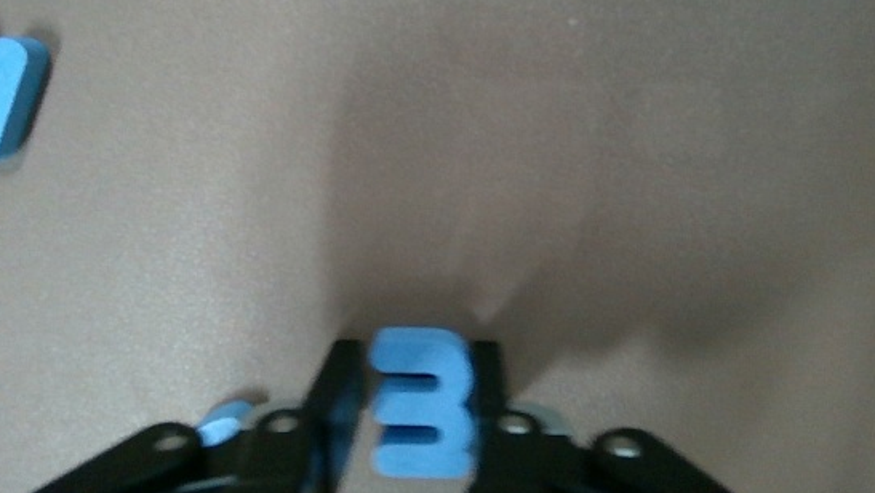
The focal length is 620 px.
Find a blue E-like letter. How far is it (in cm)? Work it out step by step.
Position in the image: (423, 397)
Edge pixels: (420, 328), (424, 477)
Apparent size = √((424 − 420)² + (477 − 328)²) = 149 px
Physical size ≈ 3.5 cm
Distance from the camera = focal length × physical size / apparent size = 620 × 3.5 / 149 = 14.6 cm
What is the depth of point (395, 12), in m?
0.140
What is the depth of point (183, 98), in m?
0.144
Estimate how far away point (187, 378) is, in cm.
15.6
